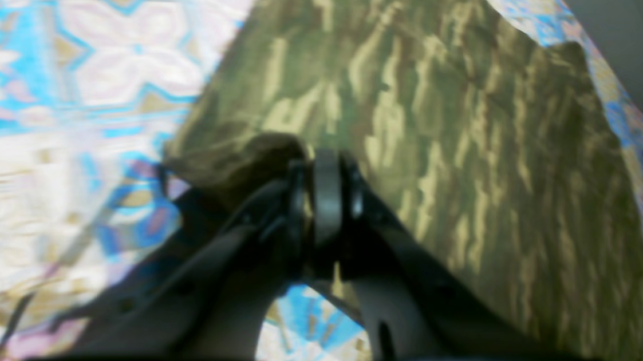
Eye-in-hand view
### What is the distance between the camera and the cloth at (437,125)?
Around 33.0 cm.

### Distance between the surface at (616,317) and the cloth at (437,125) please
Around 44.0 cm.

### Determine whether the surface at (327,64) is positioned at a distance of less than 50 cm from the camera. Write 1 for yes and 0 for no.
1

